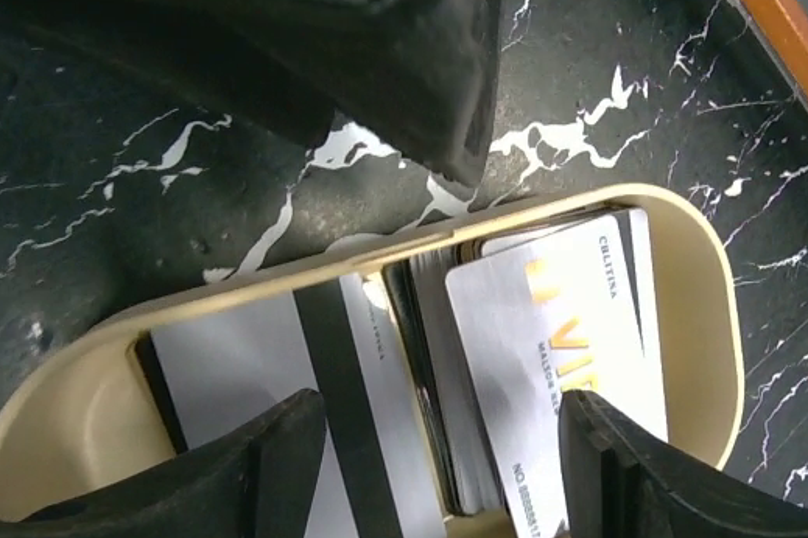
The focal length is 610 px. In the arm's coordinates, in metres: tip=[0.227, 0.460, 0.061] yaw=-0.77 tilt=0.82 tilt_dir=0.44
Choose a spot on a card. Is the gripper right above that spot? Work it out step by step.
Card: at (544, 310)
Spot straight below the gripper: (405, 375)
Error right in the picture: about 0.031 m
Error up in the picture: about 0.021 m
Picture right, in the arm's axes = (cos(yaw), sin(yaw)) = (cos(-0.77), sin(-0.77)) = (0.718, -0.696)
Picture up, in the arm's axes = (-sin(yaw), cos(yaw)) = (0.696, 0.718)
Move = error right * picture right + error up * picture up = 0.031 * (0.718, -0.696) + 0.021 * (0.696, 0.718) = (0.037, -0.006) m
Goal = tip + move = (0.227, 0.460) + (0.037, -0.006) = (0.264, 0.454) m
Length of the move = sqrt(0.037^2 + (-0.006)^2) = 0.037 m
Lined up (within 0.02 m)? 0.037 >= 0.02, so no
